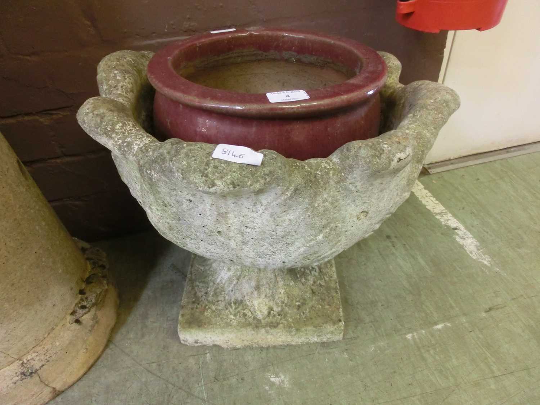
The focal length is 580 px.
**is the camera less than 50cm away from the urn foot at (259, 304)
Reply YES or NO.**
NO.

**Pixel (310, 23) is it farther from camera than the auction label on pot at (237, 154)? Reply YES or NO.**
YES.

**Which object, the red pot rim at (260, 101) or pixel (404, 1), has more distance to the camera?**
Pixel (404, 1), I'd say.

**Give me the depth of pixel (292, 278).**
I'd estimate 102.7cm.

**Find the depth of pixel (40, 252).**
Estimated at 89.9cm.

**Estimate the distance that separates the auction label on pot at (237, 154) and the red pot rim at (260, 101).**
Straight line: 10.1cm.

